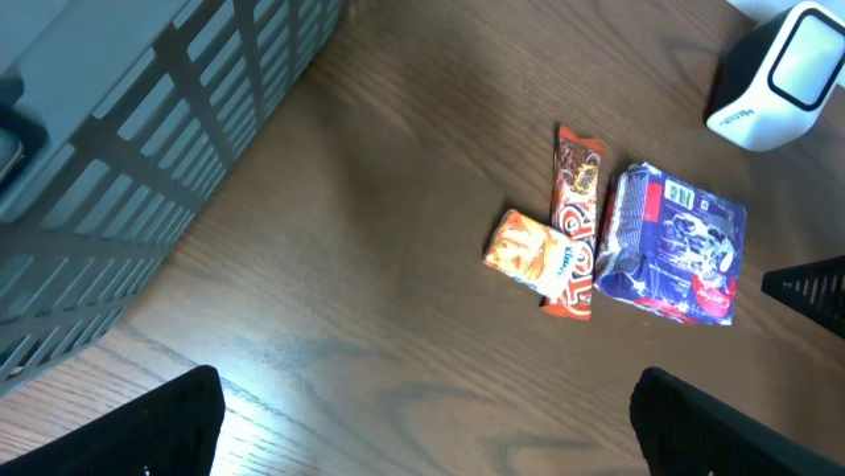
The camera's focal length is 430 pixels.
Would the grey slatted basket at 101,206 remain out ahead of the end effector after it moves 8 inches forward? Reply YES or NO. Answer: NO
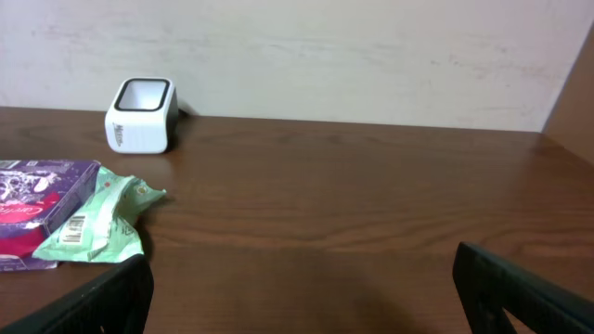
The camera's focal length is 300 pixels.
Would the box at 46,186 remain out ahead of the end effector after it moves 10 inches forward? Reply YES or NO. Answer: NO
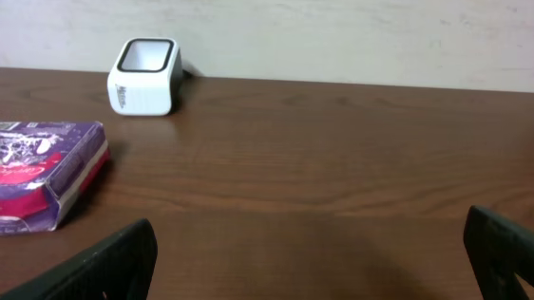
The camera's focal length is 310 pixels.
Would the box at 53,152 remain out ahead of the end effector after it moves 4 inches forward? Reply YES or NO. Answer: YES
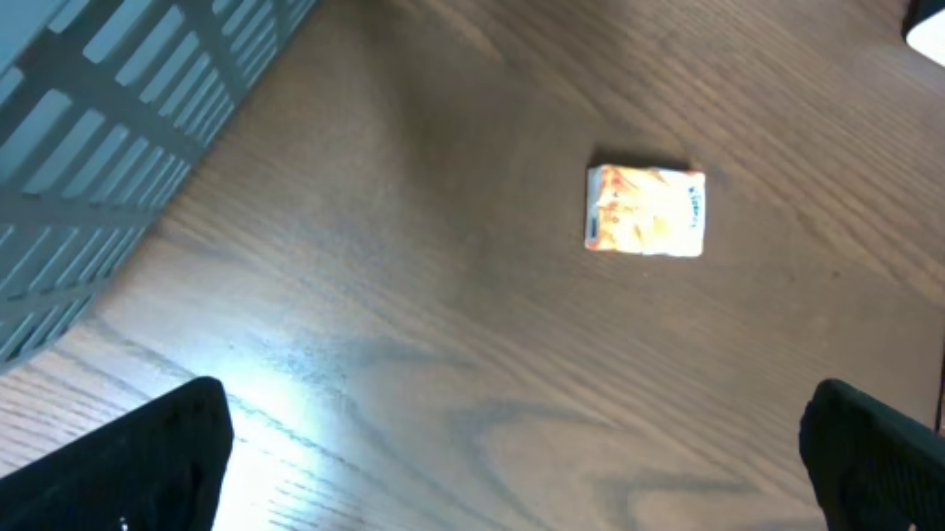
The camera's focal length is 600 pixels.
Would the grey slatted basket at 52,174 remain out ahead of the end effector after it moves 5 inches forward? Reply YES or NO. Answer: NO
